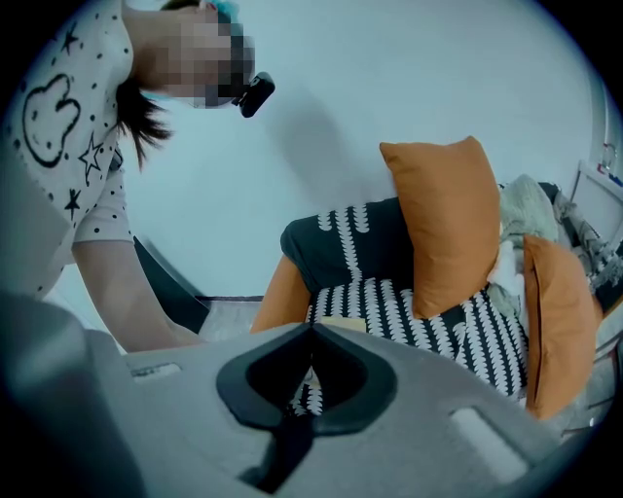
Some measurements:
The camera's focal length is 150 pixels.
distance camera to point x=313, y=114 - 347mm.
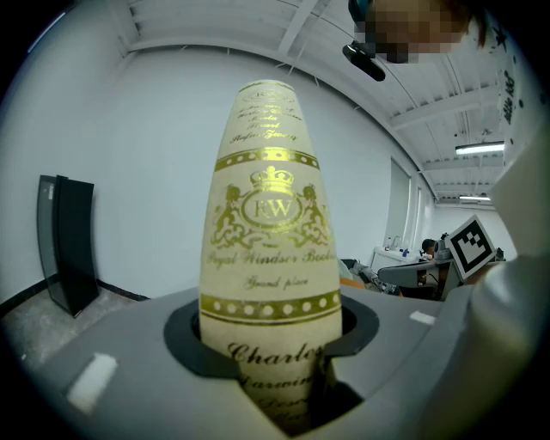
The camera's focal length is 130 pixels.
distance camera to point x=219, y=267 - 53mm.
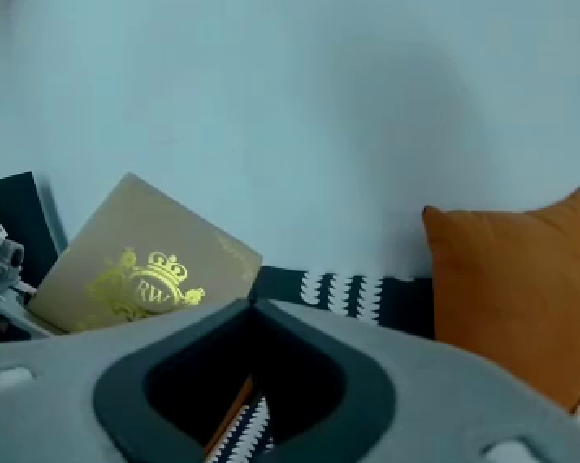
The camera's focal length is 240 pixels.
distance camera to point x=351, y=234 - 542mm.
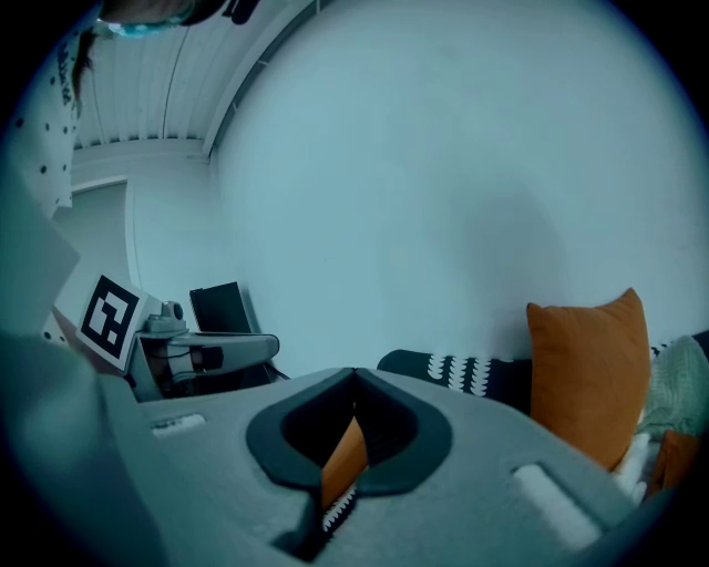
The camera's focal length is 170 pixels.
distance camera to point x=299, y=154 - 630mm.
